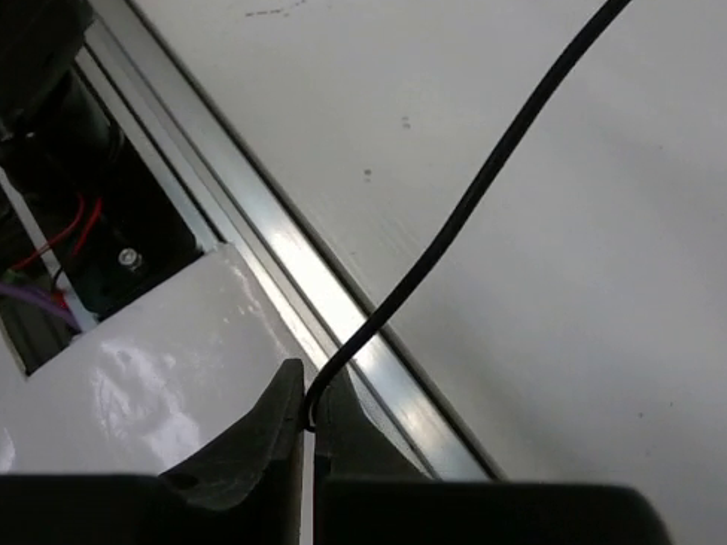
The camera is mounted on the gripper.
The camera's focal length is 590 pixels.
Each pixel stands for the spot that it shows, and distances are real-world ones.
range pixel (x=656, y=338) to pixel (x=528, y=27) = 0.207 meters
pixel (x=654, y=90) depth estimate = 0.354 meters
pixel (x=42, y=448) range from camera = 0.280 meters
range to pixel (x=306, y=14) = 0.387 meters
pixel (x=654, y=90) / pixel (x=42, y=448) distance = 0.391 meters
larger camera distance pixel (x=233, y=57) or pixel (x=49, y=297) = pixel (x=233, y=57)
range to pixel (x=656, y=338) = 0.296 meters
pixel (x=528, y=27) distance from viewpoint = 0.375 meters
